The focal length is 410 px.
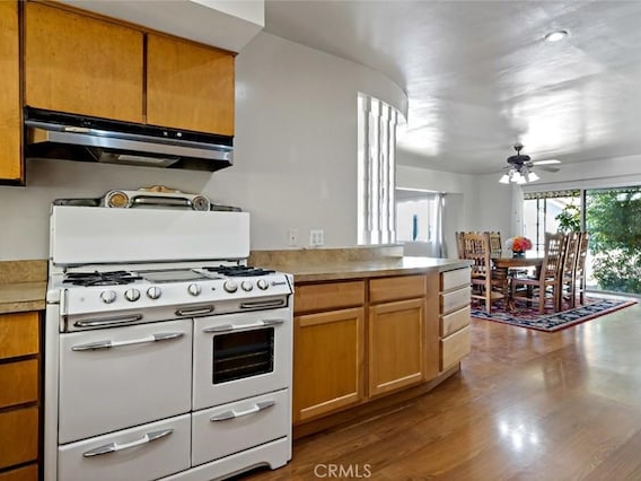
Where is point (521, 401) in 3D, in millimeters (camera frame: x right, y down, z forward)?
(1304, 1040, 2644)

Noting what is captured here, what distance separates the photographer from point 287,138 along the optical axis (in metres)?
2.79

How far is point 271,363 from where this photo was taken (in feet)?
6.32

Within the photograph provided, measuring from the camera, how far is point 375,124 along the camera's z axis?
344cm

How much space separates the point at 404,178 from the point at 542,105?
150 inches

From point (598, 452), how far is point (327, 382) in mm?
1380

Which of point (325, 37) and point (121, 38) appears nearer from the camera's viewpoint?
point (121, 38)

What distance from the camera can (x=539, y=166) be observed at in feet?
19.2

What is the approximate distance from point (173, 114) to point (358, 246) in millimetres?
1628

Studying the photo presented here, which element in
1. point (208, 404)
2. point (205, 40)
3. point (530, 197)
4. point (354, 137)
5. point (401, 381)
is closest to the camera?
point (208, 404)

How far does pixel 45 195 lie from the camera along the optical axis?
202cm

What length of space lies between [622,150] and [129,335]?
7171 millimetres

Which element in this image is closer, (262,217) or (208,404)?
(208,404)

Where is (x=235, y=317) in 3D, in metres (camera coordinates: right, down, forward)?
(-0.37, 0.34, 1.81)

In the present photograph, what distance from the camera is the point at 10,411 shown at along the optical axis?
144cm

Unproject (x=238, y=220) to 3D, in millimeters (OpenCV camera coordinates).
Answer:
(-458, -111, 2323)

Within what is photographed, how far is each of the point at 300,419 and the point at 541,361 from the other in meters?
2.38

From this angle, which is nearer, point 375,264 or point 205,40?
point 205,40

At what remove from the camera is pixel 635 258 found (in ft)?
21.4

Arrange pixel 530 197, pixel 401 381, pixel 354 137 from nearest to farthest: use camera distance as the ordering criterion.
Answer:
pixel 401 381, pixel 354 137, pixel 530 197

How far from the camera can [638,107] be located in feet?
13.2

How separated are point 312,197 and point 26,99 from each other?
1.68 metres

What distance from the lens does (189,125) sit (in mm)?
2084
